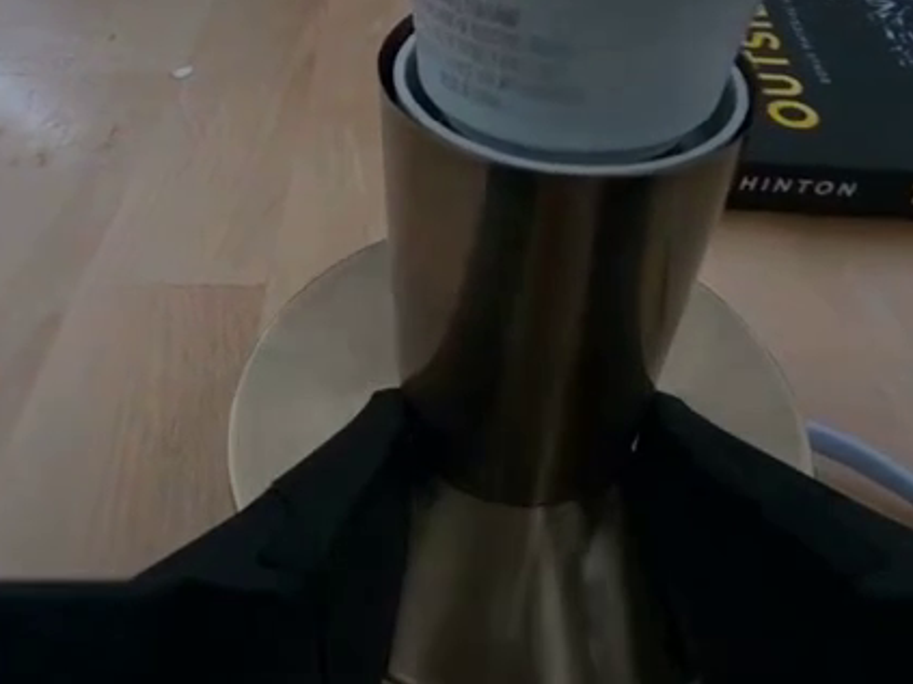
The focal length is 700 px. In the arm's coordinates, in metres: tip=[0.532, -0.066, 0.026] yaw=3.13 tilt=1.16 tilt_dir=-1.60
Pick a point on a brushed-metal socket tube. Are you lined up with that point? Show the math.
Brushed-metal socket tube: at (542, 313)
Spot straight below the gripper: (508, 506)
Gap right in the picture ≈ -0.002 m
Gap up in the picture ≈ -0.013 m, after correcting for the viewing angle (in raw pixels, the point is above the landing spot)
Picture right, in the arm's axes = (cos(yaw), sin(yaw)) = (cos(3.13), sin(3.13)) = (-1.000, 0.012)
Picture up, in the arm's axes = (-sin(yaw), cos(yaw)) = (-0.012, -1.000)
Move = gap right × picture right + gap up × picture up = -0.002 × (-1.000, 0.012) + (-0.013) × (-0.012, -1.000) = (0.002, 0.013) m
Goal = tip + move = (0.532, -0.066) + (0.002, 0.013) = (0.534, -0.053) m
Length of the move = √(0.002² + 0.013²) = 0.013 m
Lined up (within 0.02 m)? 0.013 < 0.02, so yes
